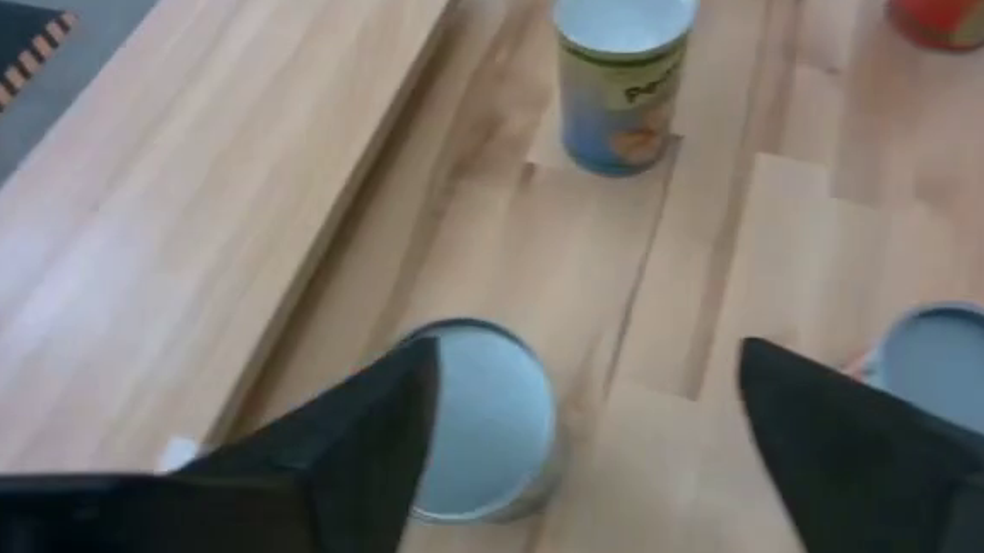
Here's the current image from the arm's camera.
[request] If I want the fingers aimed exactly at the carrot can at 955,371, how do I shift them without going forward in cm? Just the number. Count right and down as positive.
[reply] [+16.0, +6.2]
[request] Teleop check — nudging the hand 20 cm forward, would it still be short of the carrot can at 955,371?
[reply] No
